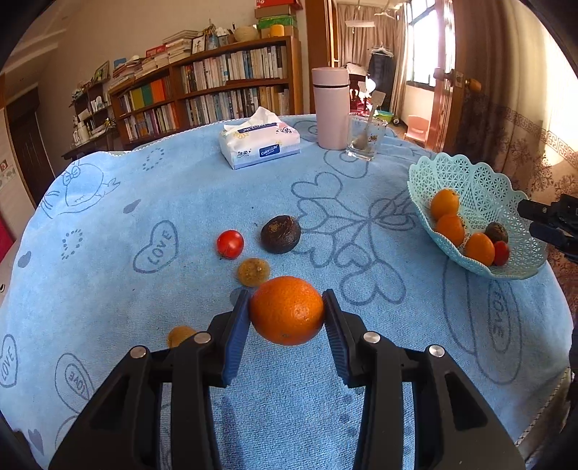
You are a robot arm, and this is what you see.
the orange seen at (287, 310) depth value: 0.10 m.
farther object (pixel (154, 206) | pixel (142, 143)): Pixel (142, 143).
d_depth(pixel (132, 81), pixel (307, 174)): 0.74 m.
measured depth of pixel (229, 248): 0.20 m.
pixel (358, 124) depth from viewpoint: 0.34 m.
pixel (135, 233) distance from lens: 0.24 m.
